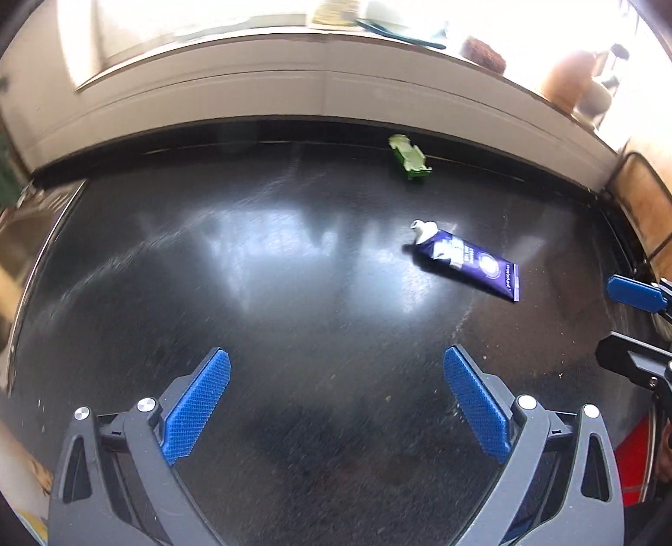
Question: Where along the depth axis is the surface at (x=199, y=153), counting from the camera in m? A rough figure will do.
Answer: 0.34 m

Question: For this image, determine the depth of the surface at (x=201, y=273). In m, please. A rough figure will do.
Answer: 0.24 m

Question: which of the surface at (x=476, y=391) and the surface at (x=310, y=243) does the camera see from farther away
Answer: the surface at (x=310, y=243)

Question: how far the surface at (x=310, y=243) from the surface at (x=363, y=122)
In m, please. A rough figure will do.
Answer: 0.21 m

